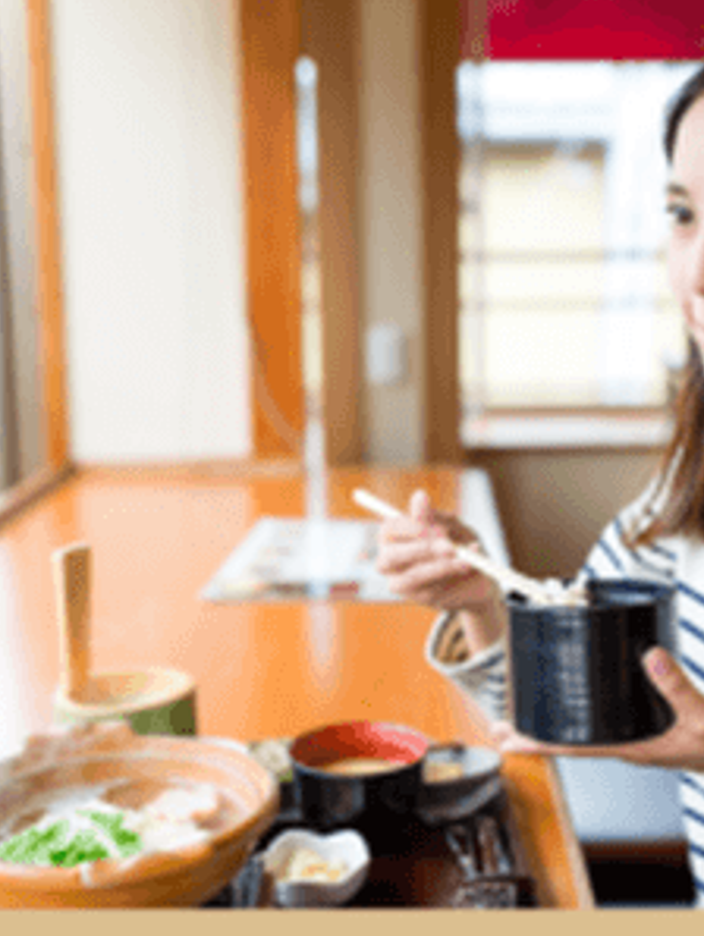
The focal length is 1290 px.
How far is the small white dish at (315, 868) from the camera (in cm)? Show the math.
Endpoints: (261, 864), (370, 864)
True size ≈ 7.7 cm
Apparent size = 370 - 261 = 109 px
Distance = focal length × true size / apparent size = 1290 × 7.7 / 109 = 91.1 cm
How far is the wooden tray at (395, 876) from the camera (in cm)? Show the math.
Endpoints: (207, 903), (538, 903)
True size ≈ 24.5 cm
Apparent size = 538 - 207 = 331 px
Distance = focal length × true size / apparent size = 1290 × 24.5 / 331 = 95.5 cm
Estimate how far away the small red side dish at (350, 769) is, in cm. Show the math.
Endpoints: (288, 750), (427, 749)
True size ≈ 10.8 cm
Apparent size = √((427 - 288)² + (750 - 749)²) = 139 px
Distance = focal length × true size / apparent size = 1290 × 10.8 / 139 = 100.2 cm
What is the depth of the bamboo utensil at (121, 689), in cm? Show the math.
Endpoints: (84, 544), (84, 725)
True size ≈ 15.4 cm
Apparent size = 725 - 544 = 181 px
Distance = focal length × true size / apparent size = 1290 × 15.4 / 181 = 109.8 cm
